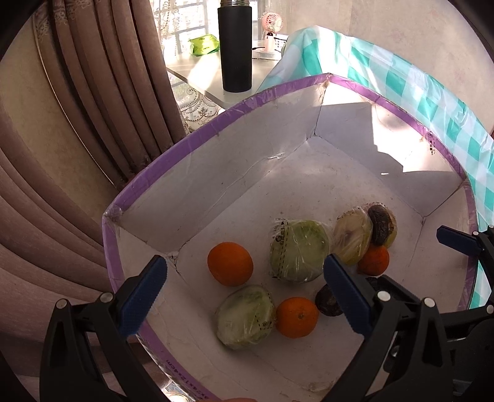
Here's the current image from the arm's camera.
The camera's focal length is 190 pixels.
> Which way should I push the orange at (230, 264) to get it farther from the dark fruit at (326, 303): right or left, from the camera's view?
Left.
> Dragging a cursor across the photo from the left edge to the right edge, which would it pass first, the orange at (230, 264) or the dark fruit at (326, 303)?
The orange.
